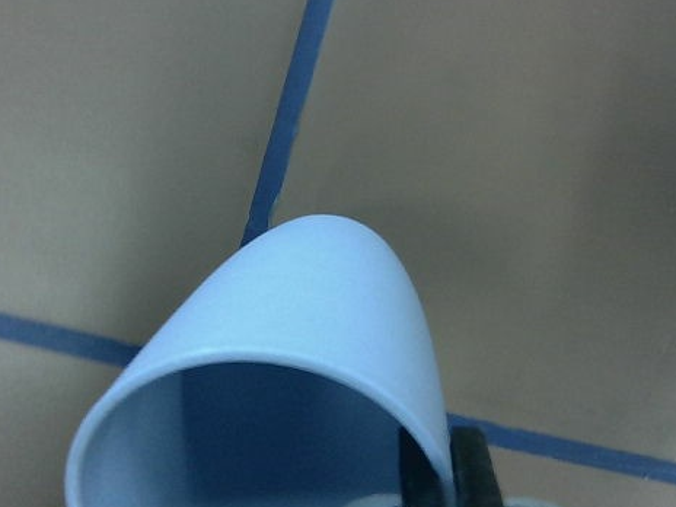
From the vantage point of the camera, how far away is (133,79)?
27.4 centimetres

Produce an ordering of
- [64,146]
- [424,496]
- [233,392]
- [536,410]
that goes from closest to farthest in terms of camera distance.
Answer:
1. [424,496]
2. [233,392]
3. [64,146]
4. [536,410]

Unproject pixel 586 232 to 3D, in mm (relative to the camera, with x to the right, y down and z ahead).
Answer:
(110, -9, 291)

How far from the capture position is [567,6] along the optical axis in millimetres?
284

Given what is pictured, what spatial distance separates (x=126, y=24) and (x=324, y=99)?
3.30 inches

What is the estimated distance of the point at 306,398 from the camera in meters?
0.224

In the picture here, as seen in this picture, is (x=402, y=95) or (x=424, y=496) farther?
(x=402, y=95)

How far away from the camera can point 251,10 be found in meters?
0.276

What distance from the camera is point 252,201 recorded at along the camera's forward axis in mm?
281

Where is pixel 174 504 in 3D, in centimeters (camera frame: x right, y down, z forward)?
(-4.1, 6.4, 17.8)

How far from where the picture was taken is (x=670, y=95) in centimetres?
29.0

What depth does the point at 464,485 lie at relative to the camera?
0.130 meters

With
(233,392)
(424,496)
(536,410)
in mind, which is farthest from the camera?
(536,410)

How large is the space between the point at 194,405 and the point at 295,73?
14.4cm

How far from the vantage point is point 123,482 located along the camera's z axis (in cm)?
16.5

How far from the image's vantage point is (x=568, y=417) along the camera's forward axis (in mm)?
296

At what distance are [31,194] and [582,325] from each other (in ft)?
0.775

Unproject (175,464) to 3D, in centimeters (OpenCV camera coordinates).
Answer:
(-4.3, 5.6, 18.5)

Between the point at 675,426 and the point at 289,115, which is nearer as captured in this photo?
the point at 289,115

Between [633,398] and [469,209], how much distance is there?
114mm

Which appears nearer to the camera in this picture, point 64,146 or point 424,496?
point 424,496

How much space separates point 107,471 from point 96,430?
0.72 inches

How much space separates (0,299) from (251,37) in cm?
14.4
